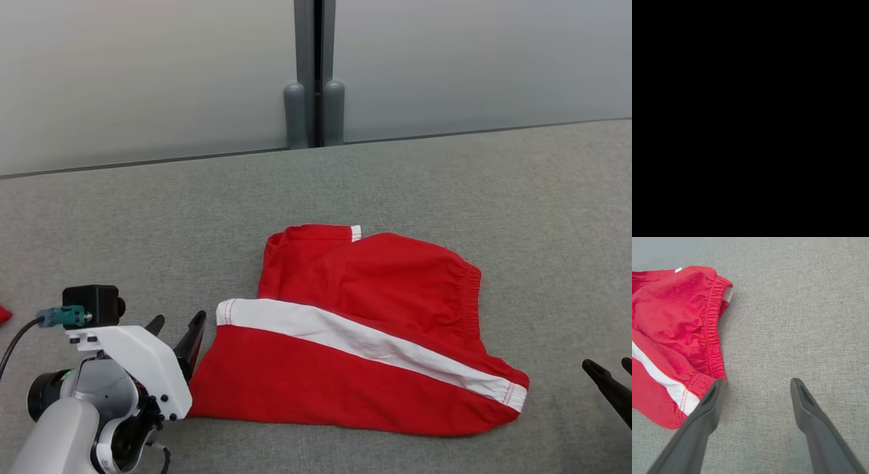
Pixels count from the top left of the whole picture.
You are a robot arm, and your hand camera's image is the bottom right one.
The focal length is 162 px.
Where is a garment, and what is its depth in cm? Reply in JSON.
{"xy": [652, 336], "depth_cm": 19.8}
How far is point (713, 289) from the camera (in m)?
0.186
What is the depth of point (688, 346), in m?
0.187
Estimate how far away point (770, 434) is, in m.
0.148
